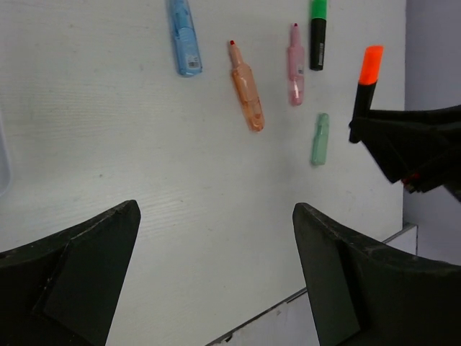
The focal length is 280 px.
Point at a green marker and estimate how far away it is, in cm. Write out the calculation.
Pixel: (320, 140)
Edges: (317, 164), (323, 113)
Size in pixels = √((323 − 317)² + (164 − 113)²) = 51 px
Actual size ≈ 8.5 cm
Distance = focal length × actual size ÷ size in pixels = 280 × 8.5 ÷ 51 = 46.7 cm
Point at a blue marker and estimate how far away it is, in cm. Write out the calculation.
Pixel: (188, 55)
Edges: (173, 39), (195, 35)
Size in pixels = √((195 − 173)² + (39 − 35)²) = 22 px
Actual size ≈ 2.5 cm
Distance = focal length × actual size ÷ size in pixels = 280 × 2.5 ÷ 22 = 31.8 cm
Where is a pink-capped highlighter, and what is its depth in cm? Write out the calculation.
Pixel: (297, 53)
Edges: (296, 24), (296, 105)
Size in pixels = 105 − 24 = 81 px
Actual size ≈ 11.6 cm
Distance = focal length × actual size ÷ size in pixels = 280 × 11.6 ÷ 81 = 40.1 cm
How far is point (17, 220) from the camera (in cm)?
24.1
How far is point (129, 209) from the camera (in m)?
0.138
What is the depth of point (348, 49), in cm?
49.6
